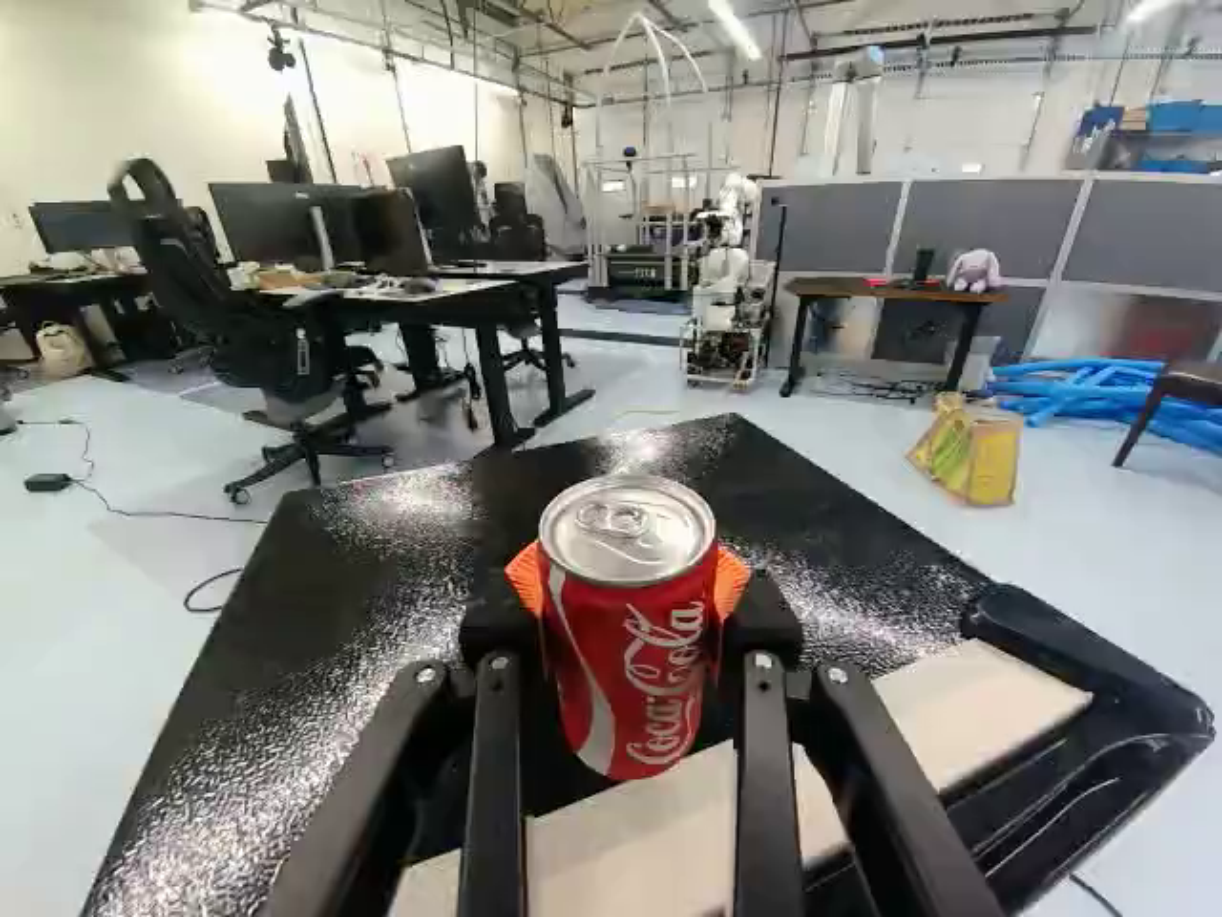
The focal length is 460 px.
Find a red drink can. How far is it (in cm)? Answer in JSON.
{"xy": [642, 669], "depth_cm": 13.4}
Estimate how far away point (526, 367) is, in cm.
342.5
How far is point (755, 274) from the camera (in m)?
2.871
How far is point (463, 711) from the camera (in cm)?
11.9
